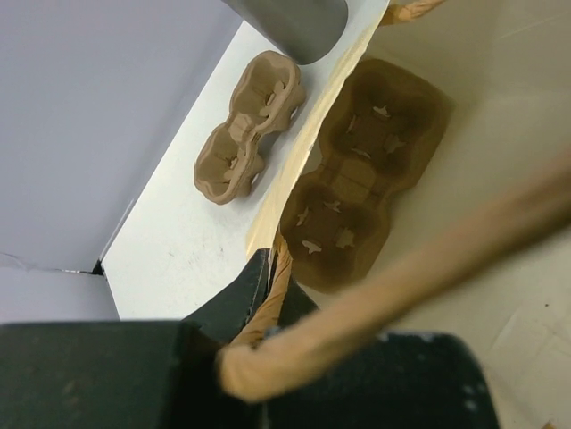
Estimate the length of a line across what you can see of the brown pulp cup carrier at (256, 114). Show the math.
Physical size ≈ 21.0 cm
Opposite edges: (207, 197), (290, 59)
Size in pixels = √((290 - 207)² + (197 - 59)²) = 161 px
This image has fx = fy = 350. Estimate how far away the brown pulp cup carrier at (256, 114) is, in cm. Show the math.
Distance = focal length × physical size / size in pixels = 350 × 21.0 / 161 = 45.7 cm
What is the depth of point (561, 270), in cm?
26.6
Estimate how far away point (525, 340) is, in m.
0.27
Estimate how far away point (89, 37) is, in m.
0.54
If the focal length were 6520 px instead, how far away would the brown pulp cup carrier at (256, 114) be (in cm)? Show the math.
Distance = focal length × physical size / size in pixels = 6520 × 21.0 / 161 = 850.4 cm
